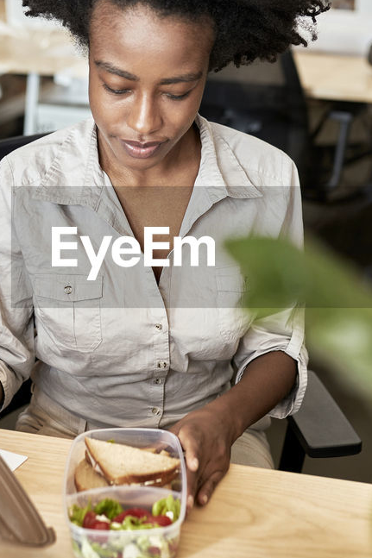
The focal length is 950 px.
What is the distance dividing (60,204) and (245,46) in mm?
360

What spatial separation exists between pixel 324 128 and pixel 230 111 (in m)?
0.88

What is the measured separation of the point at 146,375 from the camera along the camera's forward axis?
52.1 inches

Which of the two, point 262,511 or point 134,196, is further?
point 134,196

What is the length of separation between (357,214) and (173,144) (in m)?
2.64

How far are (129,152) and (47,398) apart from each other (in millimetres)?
385

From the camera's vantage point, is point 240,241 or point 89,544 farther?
point 89,544

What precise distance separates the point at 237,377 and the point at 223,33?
1.62 feet

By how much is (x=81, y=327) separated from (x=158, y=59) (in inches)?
14.8

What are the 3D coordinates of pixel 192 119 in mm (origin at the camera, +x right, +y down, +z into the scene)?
(8, -215, 1273)

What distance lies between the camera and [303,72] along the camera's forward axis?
335cm

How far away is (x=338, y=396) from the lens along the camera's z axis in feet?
8.45

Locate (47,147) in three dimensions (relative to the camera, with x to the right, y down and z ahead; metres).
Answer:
(-0.20, -0.19, 1.36)

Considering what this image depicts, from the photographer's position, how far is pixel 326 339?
360 mm

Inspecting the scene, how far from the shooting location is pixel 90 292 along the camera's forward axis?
1.30m

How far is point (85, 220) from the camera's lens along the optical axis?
1.32 meters

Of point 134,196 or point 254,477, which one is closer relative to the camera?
point 254,477

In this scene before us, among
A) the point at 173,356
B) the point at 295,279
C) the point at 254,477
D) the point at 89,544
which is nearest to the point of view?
the point at 295,279

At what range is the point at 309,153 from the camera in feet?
10.9

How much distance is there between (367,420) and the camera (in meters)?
2.53

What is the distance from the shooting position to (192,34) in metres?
1.24

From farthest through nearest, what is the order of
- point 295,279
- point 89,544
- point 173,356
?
point 173,356
point 89,544
point 295,279

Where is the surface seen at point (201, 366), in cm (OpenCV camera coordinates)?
(2, 12, 136)
